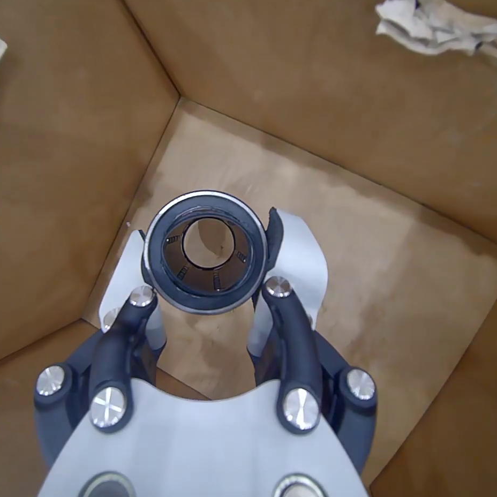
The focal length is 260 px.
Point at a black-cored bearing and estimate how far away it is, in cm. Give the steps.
Location: (193, 288)
Opposite edges: (197, 313), (213, 191)
Size in pixels = sqrt((213 - 197)^2 + (313 - 191)^2) = 123 px
True size ≈ 4.8 cm
Depth = focal length * true size / size in pixels = 260 * 4.8 / 123 = 10.1 cm
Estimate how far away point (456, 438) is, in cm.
16.5
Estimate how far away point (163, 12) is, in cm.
10.9
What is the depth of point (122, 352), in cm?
7.0
